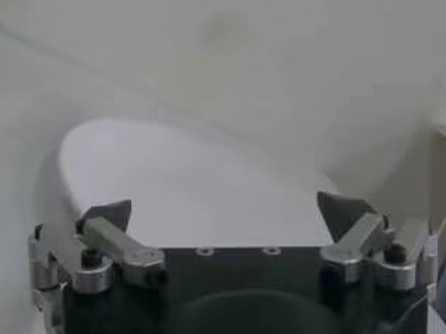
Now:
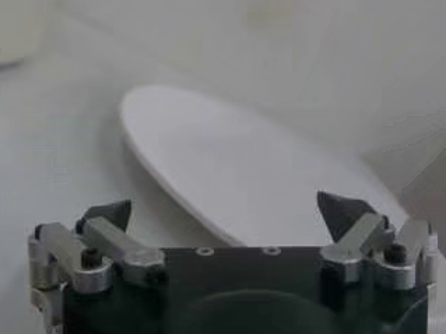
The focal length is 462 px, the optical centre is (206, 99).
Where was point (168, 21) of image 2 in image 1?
[122, 45]
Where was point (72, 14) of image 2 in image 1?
[22, 43]
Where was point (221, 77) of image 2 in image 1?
[179, 99]
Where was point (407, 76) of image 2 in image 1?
[363, 87]
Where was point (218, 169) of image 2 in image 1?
[169, 205]
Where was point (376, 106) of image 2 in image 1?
[335, 119]
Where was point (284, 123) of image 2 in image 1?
[245, 141]
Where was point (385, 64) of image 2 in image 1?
[340, 78]
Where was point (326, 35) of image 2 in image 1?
[281, 52]
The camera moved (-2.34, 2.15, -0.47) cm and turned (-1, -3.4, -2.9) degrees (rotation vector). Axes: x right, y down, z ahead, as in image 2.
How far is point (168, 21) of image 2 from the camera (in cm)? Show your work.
In image 1: (122, 45)
Lens distortion: small
Without the rotation = (122, 45) rotated by (1, 3.4, 2.9) degrees = (153, 34)
Shift in x = 153 - 168 = -15 px
Pixels from centre = 153 - 206 = -53 px
Depth = (focal length * move right - pixels from centre * move ahead) / shift = (462 * (-2.34) - (-53) * (-0.47)) / (-15) = (-1081.08 - 24.91) / (-15) = -1105.99 / (-15) = 73.7 cm
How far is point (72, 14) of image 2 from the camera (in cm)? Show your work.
In image 1: (22, 43)
Lens distortion: small
Without the rotation = (22, 43) rotated by (1, 3.4, 2.9) degrees = (56, 28)
Shift in x = 56 - 72 = -16 px
Pixels from centre = 56 - 206 = -150 px
Depth = (focal length * move right - pixels from centre * move ahead) / shift = (462 * (-2.34) - (-150) * (-0.47)) / (-16) = (-1081.08 - 70.5) / (-16) = -1151.58 / (-16) = 72.0 cm
